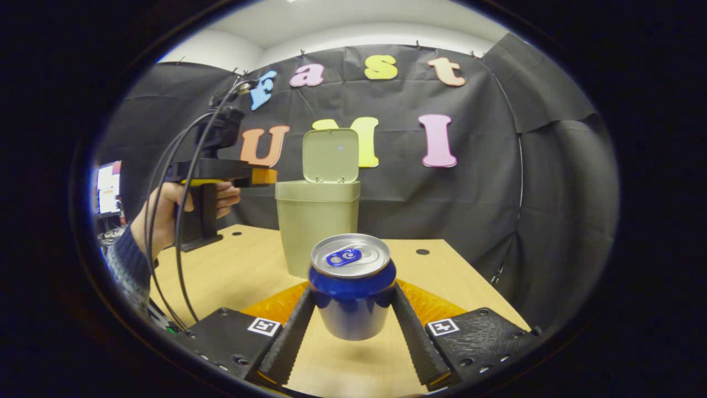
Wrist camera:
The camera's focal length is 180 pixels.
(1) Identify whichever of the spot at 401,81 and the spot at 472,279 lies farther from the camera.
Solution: spot at 401,81
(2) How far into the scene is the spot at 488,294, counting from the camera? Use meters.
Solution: 0.306
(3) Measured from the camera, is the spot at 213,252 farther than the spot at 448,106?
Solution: no
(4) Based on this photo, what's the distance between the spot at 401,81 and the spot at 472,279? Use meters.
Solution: 1.067
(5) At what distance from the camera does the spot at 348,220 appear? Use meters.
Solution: 0.415
